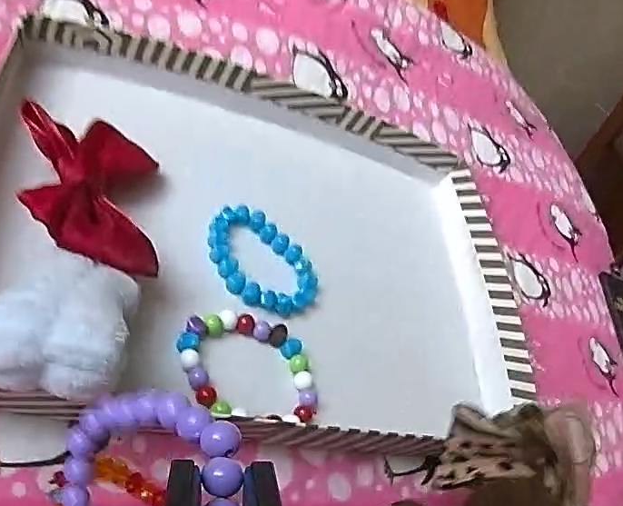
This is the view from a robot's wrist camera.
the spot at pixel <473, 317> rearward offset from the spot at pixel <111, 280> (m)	0.168
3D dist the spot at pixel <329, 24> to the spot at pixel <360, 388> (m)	0.323
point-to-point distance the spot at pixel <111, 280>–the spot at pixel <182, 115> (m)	0.161
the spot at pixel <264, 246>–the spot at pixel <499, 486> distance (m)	0.181
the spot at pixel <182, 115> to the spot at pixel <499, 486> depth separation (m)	0.145
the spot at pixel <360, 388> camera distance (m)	0.296
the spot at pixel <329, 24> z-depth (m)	0.467
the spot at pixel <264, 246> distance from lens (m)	0.314
